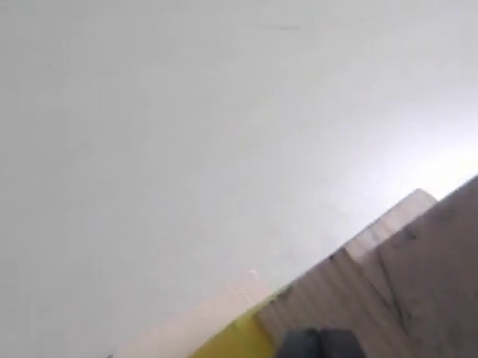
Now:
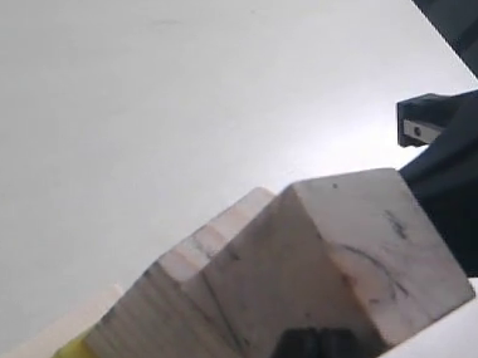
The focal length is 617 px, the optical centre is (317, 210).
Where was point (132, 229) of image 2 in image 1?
[250, 221]
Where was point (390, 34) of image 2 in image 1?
out of view
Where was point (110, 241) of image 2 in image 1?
[230, 231]
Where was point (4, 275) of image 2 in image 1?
[142, 255]
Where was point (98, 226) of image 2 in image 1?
[221, 217]
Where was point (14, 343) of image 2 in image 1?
[149, 317]
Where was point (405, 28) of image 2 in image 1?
out of view
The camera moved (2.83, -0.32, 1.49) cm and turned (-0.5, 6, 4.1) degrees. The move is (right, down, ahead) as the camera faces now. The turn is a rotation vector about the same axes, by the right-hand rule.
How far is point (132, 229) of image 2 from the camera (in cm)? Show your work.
In image 1: (250, 221)
Lens distortion: small
Without the rotation = (250, 221) rotated by (0.5, -6, -4.1) degrees = (184, 223)
Parallax in x = 184 − 132 = 52 px
Pixels from centre = 184 − 317 = -133 px
Depth = (focal length × move right − pixels from centre × move ahead) ÷ parallax = (617 × 2.83 − (-133) × 1.49) ÷ 52 = (1746.11 − (-198.17)) ÷ 52 = 1944.28 ÷ 52 = 37.4 cm
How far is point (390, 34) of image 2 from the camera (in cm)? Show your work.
In image 1: out of view, so can't triangulate
Depth ≈ 76.6 cm
